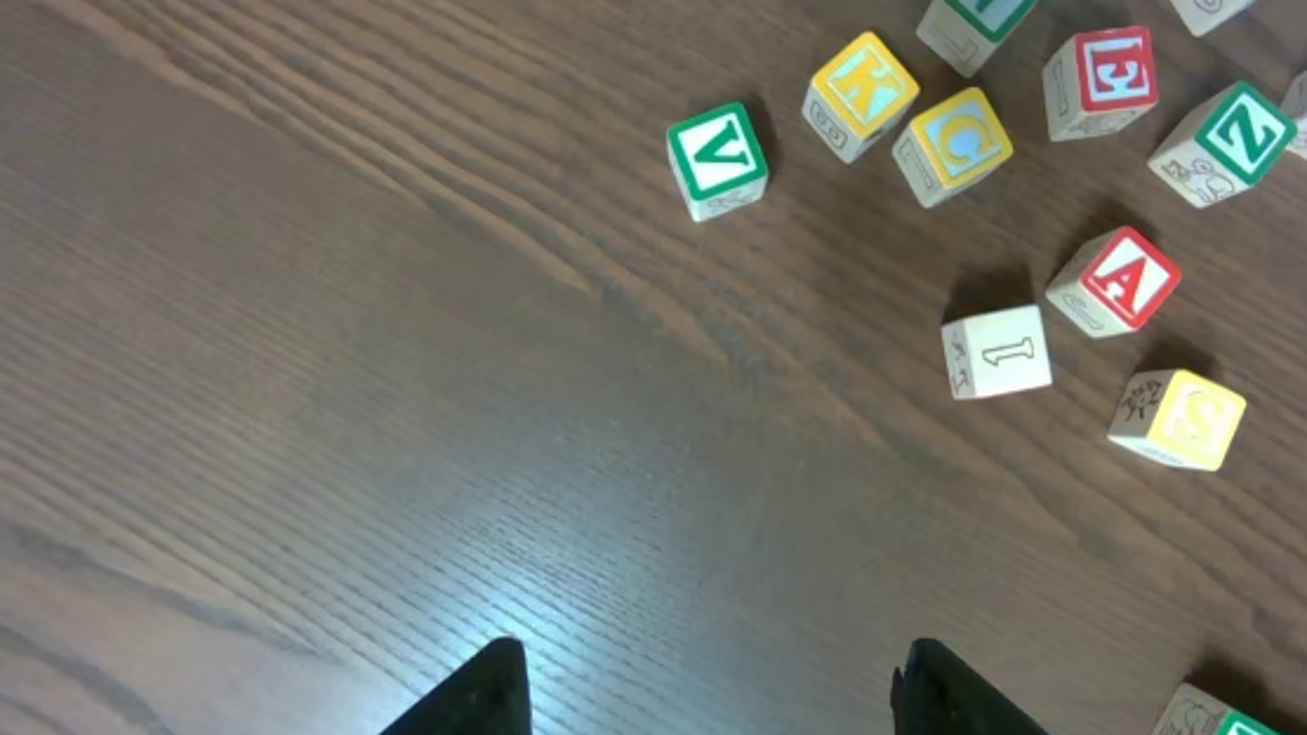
Question: Does nudging the block at x=860, y=93 on its right side, as the camera sees it, move it closer or farther, relative to the yellow-faced cube at x=1181, y=411? Return JSON.
Answer: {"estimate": "farther"}

Question: Poking the block at x=860, y=93 so it drifts away from the yellow-faced cube at x=1181, y=411: left or right side, as the camera sees it? Return JSON.
Answer: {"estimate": "right"}

